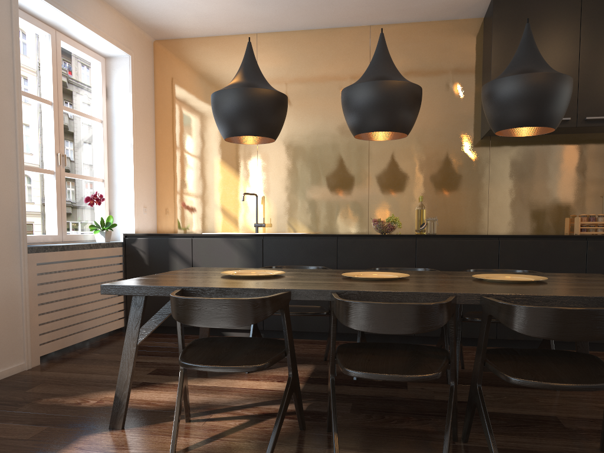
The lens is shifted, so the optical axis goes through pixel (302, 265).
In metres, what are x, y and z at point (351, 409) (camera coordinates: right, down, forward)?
(0.26, 0.75, 2.71)

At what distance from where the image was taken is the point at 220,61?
5.05m

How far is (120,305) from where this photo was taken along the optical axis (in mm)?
4611

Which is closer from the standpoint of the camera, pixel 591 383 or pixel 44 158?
pixel 591 383

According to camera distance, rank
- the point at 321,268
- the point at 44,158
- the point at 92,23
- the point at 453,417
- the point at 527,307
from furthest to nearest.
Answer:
the point at 44,158, the point at 92,23, the point at 321,268, the point at 453,417, the point at 527,307

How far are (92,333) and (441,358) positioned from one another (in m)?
3.05

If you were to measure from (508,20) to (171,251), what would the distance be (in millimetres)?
3329

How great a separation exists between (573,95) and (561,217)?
1.06 meters

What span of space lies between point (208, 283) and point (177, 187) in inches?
118

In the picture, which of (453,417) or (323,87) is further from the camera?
(323,87)

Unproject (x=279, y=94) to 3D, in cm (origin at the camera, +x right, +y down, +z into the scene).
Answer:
(-12, -88, 268)

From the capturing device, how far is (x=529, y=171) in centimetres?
461

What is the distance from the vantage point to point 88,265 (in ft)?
13.5

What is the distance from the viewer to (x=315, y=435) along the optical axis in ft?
7.77

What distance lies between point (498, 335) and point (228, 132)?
2.67 m

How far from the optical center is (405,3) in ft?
14.1

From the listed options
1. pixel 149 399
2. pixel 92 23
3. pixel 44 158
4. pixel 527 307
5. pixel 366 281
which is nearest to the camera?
pixel 527 307

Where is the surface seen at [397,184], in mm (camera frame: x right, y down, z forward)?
(882, -753, 4828)

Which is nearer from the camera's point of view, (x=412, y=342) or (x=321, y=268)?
(x=321, y=268)

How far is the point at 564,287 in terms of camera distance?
2311 mm

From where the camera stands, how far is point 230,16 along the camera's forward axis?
4.57 meters

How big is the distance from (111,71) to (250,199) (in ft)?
5.60

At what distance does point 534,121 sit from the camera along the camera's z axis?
7.91ft
